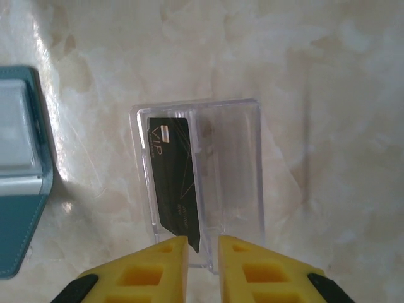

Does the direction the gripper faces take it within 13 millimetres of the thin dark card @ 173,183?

Nope.

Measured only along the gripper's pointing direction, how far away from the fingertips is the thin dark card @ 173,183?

Approx. 67 millimetres.

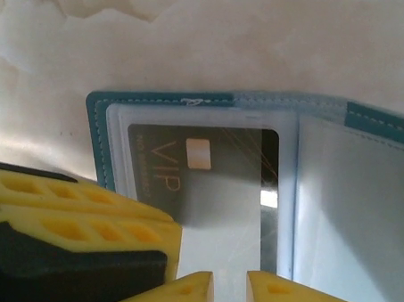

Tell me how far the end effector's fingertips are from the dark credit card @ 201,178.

Approx. 44 millimetres.

